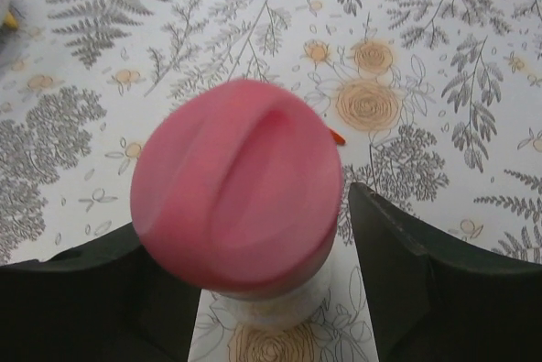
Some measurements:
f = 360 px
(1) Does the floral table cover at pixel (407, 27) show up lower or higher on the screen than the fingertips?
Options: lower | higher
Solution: higher
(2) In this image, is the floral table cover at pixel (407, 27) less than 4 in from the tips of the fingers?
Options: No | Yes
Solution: No
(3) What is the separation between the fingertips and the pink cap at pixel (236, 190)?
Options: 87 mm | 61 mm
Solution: 87 mm
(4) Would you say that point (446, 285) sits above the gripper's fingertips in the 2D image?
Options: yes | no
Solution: no
